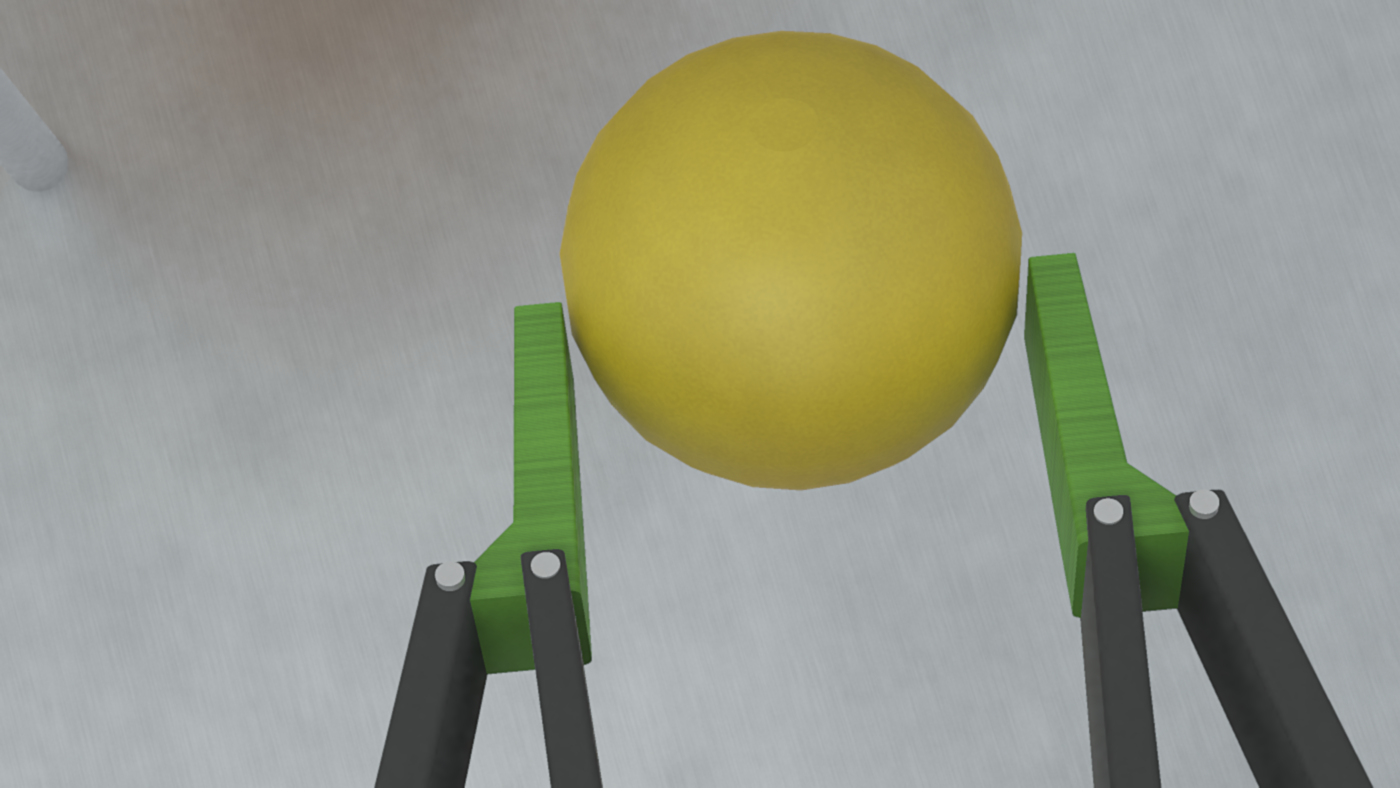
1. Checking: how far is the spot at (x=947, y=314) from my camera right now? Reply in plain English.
It's 48.8cm away.
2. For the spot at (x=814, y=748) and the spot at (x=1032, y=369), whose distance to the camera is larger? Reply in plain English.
The more distant is the spot at (x=814, y=748).
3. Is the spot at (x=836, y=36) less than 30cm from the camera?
Nope
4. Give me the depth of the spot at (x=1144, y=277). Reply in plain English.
Roughly 142.2cm.
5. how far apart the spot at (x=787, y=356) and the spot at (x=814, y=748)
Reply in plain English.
They're about 91.4cm apart.
